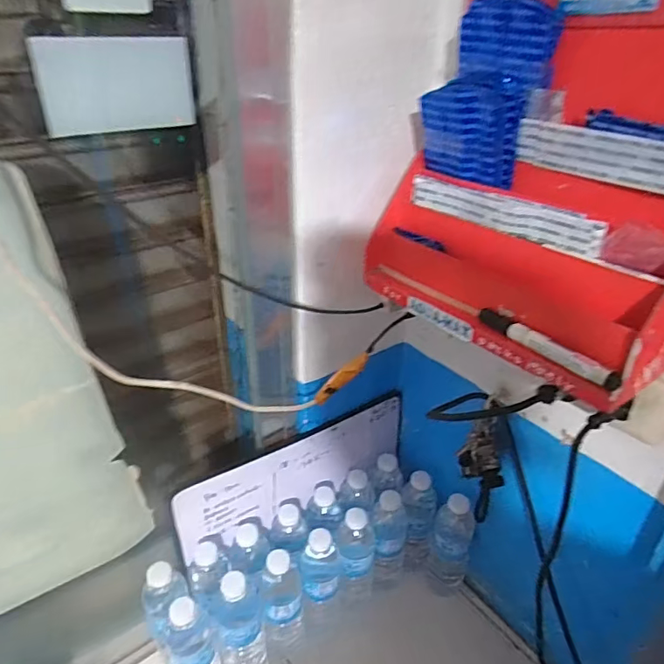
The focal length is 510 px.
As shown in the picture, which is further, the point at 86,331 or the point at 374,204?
the point at 86,331

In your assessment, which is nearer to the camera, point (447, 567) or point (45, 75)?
point (45, 75)

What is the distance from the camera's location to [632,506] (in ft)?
1.863

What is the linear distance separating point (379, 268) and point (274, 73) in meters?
0.233

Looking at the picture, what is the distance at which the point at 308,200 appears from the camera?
0.584m

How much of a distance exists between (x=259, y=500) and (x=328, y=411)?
0.169m

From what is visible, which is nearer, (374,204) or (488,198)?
(488,198)

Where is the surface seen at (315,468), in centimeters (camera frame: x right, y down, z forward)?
(-2.6, 21.9, 81.4)

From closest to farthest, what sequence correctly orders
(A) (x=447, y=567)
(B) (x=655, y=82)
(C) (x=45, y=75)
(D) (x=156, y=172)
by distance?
(C) (x=45, y=75) → (B) (x=655, y=82) → (D) (x=156, y=172) → (A) (x=447, y=567)

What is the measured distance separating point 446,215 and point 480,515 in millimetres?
460

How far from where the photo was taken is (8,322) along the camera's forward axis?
46.9 cm

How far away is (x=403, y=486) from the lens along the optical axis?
0.866 metres

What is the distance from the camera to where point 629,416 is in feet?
1.583

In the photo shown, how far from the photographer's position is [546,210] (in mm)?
476

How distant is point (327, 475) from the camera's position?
84.0cm

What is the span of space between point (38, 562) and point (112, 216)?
460 millimetres

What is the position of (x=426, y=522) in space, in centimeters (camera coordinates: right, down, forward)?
(15.5, 31.1, 83.0)

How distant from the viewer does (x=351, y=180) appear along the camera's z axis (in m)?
0.605

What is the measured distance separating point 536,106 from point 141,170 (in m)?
0.523

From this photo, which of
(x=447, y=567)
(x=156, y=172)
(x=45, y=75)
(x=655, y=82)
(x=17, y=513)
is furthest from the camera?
(x=447, y=567)

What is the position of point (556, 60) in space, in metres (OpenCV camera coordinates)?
(0.233, -0.281, 0.526)

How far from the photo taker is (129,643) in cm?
76.0

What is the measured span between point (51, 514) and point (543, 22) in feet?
2.333
